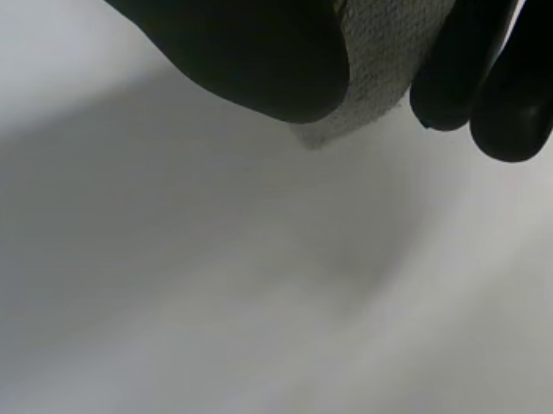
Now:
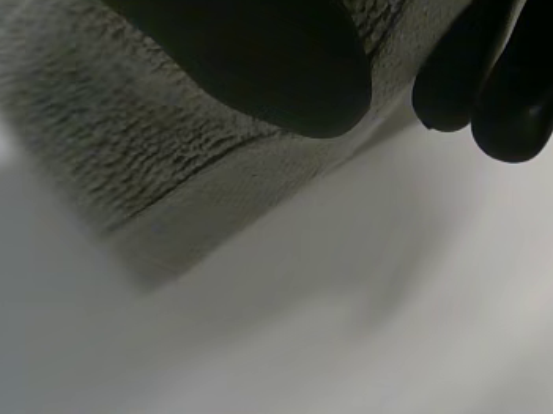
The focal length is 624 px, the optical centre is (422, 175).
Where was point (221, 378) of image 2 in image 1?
[335, 209]
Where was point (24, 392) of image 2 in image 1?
[206, 209]
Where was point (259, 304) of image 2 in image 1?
[357, 157]
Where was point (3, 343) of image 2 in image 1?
[189, 174]
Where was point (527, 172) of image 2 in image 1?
out of view
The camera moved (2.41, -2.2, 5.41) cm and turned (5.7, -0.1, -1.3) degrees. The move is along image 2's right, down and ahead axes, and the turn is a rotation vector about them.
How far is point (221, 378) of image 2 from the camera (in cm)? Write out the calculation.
Match in image 1: (335, 209)
Lens distortion: small
Corrected for the turn = (335, 209) rotated by (-5.7, 0.1, 1.3) degrees = (334, 270)
Parallax in x = 334 - 221 = 113 px
Pixels from centre = 334 - 422 = -88 px
Depth = (focal length * move right - pixels from centre * move ahead) / parallax = (624 * 2.41 - (-88) * 5.41) / 113 = (1503.84 - (-476.08)) / 113 = 1979.92 / 113 = 17.5 cm
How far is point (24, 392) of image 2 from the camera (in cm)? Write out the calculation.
Match in image 1: (206, 209)
Lens distortion: too large to triangulate
Depth: about 14.5 cm
